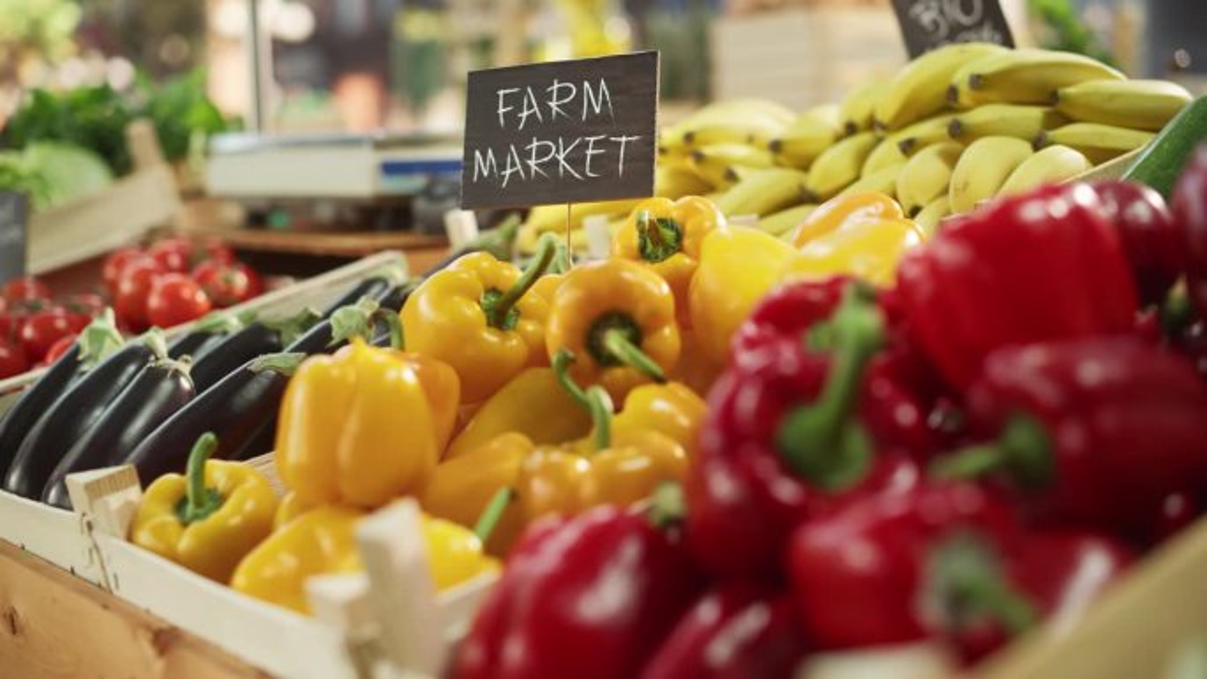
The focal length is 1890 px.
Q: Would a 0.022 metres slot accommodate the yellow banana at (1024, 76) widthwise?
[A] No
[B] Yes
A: [A] No
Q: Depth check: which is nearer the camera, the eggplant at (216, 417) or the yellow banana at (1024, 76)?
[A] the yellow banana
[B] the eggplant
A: [B] the eggplant
